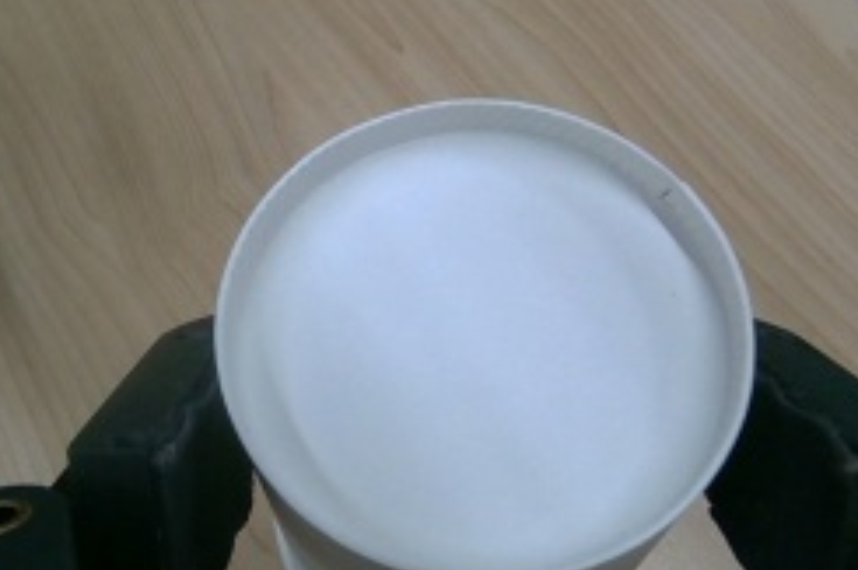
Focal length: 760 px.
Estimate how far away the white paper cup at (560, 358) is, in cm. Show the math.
Physical size ≈ 5.4 cm
Endpoints: (261, 467), (745, 292)
Size in the image = √((745 − 261)² + (467 − 292)²) = 515 px
Distance = focal length × physical size / size in the image = 760 × 5.4 / 515 = 8.0 cm
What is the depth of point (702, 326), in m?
0.083
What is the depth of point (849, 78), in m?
0.325
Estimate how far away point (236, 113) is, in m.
0.338
